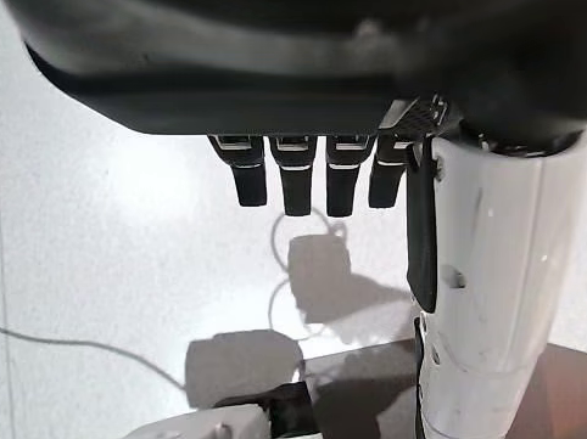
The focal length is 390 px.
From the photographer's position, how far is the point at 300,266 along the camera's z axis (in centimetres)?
54.2

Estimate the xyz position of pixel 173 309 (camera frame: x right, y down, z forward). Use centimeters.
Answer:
(-15.6, 11.9, 52.6)

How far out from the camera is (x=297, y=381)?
493 mm

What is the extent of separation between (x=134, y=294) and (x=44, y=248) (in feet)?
0.458

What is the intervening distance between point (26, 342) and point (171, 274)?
0.641 feet

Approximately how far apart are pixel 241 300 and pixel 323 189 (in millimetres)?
195

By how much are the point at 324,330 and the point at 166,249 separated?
240mm

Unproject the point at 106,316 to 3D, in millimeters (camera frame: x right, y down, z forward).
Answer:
(-240, 127, 526)

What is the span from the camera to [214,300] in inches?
20.82

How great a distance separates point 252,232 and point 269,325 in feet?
0.425

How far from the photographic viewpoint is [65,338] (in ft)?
1.707

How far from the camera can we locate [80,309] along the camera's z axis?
1.739ft

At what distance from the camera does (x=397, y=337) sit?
510 millimetres

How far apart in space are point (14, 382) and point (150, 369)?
0.555 ft

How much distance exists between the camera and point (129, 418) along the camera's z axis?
0.490 meters

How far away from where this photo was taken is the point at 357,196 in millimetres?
565

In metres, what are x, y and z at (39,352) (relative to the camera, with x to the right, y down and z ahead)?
(-0.320, 0.169, 0.518)

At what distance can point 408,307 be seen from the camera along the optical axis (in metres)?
0.521
